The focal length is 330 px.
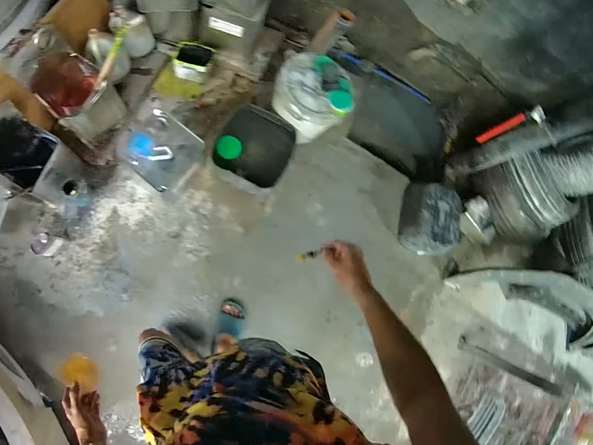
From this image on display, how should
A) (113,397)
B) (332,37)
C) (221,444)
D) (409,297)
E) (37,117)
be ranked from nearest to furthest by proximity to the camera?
(221,444) → (37,117) → (113,397) → (332,37) → (409,297)

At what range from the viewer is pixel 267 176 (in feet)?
4.504

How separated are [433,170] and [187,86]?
1329 millimetres

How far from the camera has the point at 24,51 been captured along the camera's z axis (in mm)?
737

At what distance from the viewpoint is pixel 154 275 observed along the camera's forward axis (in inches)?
51.18

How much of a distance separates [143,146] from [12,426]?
107.9 cm

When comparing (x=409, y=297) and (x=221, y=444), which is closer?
(x=221, y=444)

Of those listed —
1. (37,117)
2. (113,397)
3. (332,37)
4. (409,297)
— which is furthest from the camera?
(409,297)

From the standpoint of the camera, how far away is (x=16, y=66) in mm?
751

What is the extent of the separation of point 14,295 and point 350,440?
1.594 meters

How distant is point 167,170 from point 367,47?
1393mm

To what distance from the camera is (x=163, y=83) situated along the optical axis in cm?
134.0

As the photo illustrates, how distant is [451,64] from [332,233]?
3.883ft

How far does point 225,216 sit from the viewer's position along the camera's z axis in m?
1.407

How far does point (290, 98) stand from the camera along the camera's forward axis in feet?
3.870

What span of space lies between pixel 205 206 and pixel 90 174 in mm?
529

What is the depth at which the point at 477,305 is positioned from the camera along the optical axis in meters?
1.635

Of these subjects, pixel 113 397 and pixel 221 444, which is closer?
pixel 221 444

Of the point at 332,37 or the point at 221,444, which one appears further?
the point at 332,37

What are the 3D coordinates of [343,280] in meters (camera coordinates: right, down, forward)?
(0.085, 0.101, 0.585)

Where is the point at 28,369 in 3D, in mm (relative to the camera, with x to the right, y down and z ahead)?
(-1251, 724, 1098)

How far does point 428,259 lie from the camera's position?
1626 millimetres

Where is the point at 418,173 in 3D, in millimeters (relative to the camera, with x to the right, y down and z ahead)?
(660, -256, 1686)
